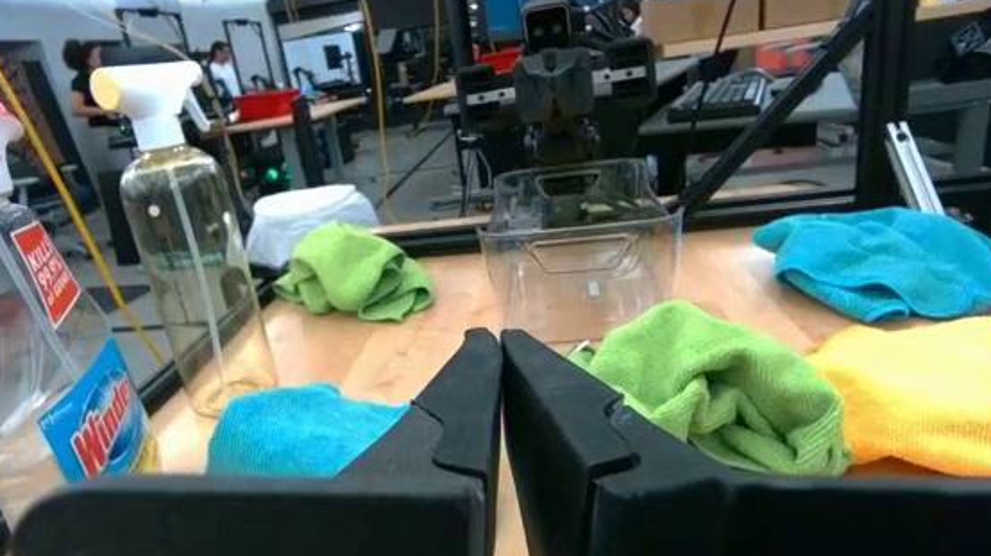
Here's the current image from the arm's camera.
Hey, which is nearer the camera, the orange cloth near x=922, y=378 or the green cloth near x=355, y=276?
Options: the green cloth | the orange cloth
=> the orange cloth
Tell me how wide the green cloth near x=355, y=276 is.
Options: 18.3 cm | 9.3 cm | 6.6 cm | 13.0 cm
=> 9.3 cm
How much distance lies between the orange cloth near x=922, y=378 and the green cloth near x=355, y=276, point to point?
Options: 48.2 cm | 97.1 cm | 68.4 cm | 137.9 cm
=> 48.2 cm
